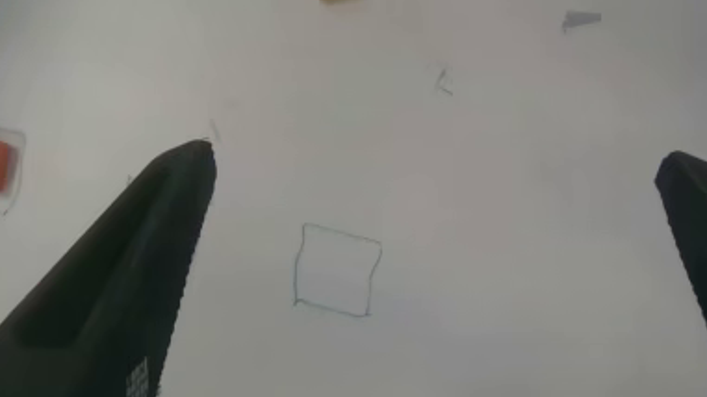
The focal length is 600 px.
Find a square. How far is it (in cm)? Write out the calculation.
Pixel: (338, 258)
Opposite edges: (328, 309), (344, 231)
Size in the image = √((344 - 328)² + (309 - 231)²) = 80 px
True size ≈ 4.9 cm
Distance from the camera = focal length · true size / size in the image = 600 · 4.9 / 80 = 36.8 cm
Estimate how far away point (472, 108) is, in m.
0.392
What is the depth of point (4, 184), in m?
0.359
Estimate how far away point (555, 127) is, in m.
0.396
